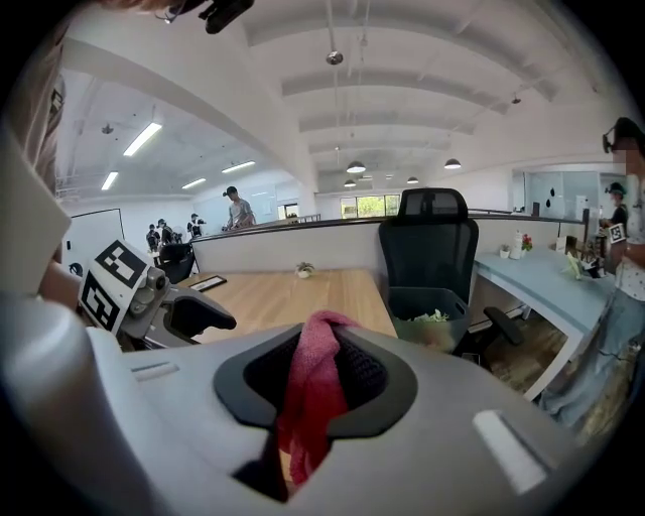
Input: Tell me how far into the scene the spot at <448, 172> sits, measured from the camera. [m] Return JSON.
Output: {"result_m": 4.45}
Input: Find the distance between the spot at <259, 122> and the camera. [m] Return JSON.
Output: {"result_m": 1.70}
Input: How far away from the viewer does the spot at <227, 305> sit? [m] Return JSON.
Output: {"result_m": 0.55}
